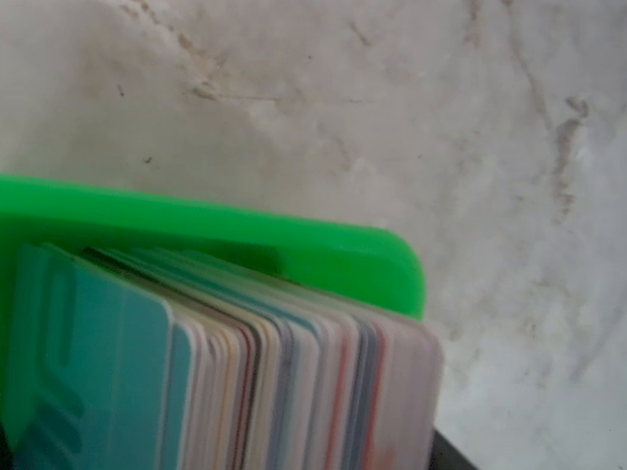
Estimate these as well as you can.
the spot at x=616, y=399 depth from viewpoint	19.1 centimetres
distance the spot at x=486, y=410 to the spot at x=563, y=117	9.0 centimetres
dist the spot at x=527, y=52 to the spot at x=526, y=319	7.8 centimetres
